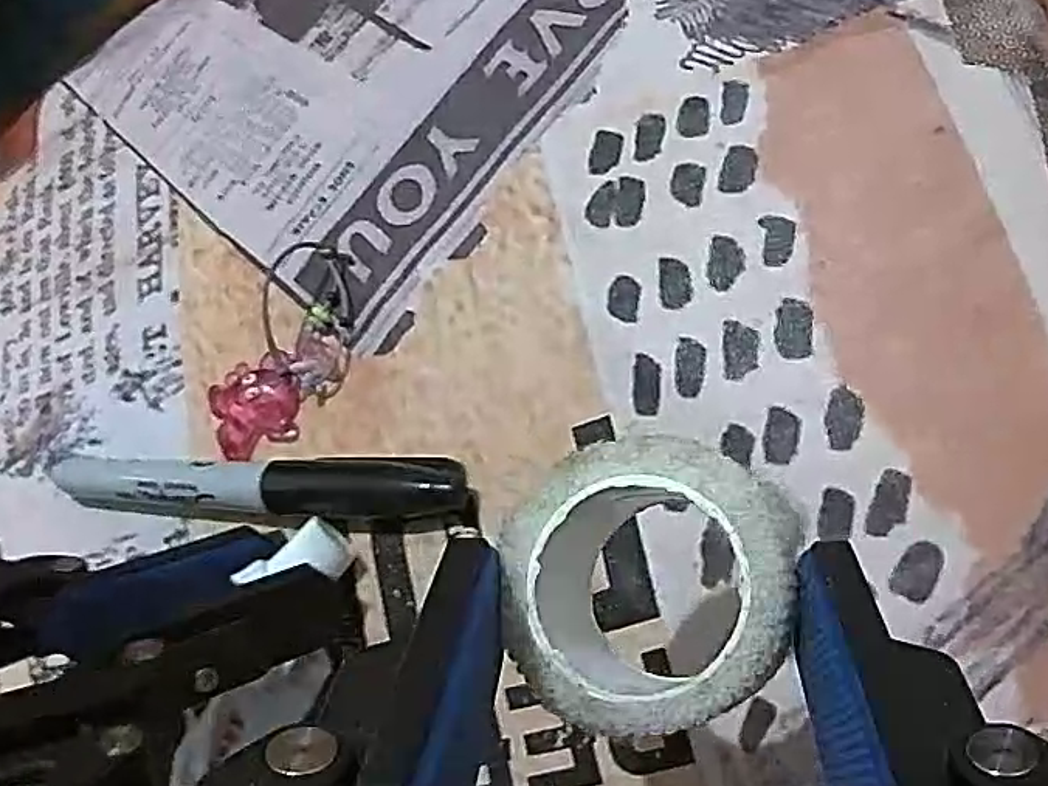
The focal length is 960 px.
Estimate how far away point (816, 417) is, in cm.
17.8
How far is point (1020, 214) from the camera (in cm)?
17.5
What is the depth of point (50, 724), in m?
0.12
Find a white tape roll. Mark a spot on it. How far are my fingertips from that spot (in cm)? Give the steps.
Where the fingertips would meet: pixel (643, 599), depth ≈ 12.9 cm
White tape roll: pixel (661, 706), depth ≈ 11.3 cm
Ahead = object depth − fingertip depth = 11.3 − 12.9 = -1.6 cm
Right of the fingertips ≈ 0.2 cm
Down from the fingertips ≈ 1.0 cm
Distance = √(ahead² + right² + down²) = √((-1.6)² + 0.2² + 1.0²) = 1.9 cm
